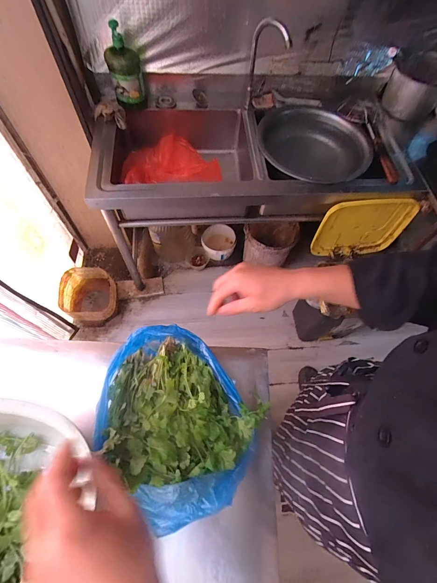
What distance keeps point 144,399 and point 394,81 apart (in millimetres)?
1616

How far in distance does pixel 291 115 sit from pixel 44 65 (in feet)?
3.05

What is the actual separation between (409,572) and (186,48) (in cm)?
142.6

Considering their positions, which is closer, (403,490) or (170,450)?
(403,490)

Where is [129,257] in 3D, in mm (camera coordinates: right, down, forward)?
(-433, -165, 1354)

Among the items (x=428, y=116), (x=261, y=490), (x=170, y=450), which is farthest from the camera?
(x=428, y=116)

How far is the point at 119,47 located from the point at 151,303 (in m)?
1.11

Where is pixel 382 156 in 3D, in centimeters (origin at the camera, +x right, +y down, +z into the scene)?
(64.3, -53.1, 109.2)

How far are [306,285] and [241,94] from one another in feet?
3.43

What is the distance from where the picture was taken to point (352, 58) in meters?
1.26

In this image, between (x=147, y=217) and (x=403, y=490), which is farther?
(x=147, y=217)

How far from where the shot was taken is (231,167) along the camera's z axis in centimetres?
134.7

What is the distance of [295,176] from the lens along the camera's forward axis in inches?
39.37

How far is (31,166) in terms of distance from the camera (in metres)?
1.14

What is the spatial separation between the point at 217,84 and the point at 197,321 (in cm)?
108.3

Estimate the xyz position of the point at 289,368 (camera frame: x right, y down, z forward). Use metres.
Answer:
(0.374, 0.406, 1.470)

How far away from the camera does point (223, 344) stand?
145.0 centimetres

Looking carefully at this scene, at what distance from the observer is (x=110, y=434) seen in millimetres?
424

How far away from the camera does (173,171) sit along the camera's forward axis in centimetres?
109.7

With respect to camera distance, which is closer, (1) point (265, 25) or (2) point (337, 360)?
(1) point (265, 25)

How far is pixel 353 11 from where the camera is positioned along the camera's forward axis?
1.06 metres

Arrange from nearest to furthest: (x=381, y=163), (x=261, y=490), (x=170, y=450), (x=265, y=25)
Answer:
(x=170, y=450) < (x=261, y=490) < (x=265, y=25) < (x=381, y=163)

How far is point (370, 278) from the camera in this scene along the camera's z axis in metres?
0.40
